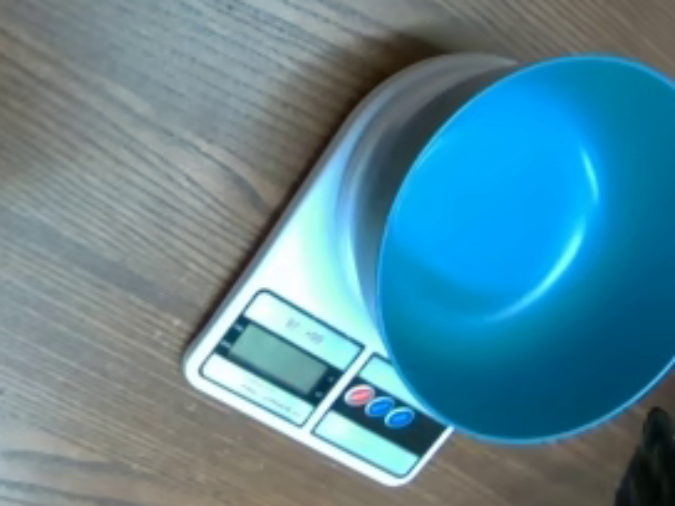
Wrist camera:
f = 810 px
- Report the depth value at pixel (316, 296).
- I'd say 39.8 cm.
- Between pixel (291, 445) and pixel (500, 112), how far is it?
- Roughly 20.6 cm.
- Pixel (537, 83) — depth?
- Approximately 36.3 cm.
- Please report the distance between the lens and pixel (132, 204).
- I'd say 37.1 cm.
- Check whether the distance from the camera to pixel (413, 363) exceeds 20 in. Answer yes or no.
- No
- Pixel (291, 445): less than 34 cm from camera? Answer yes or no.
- No
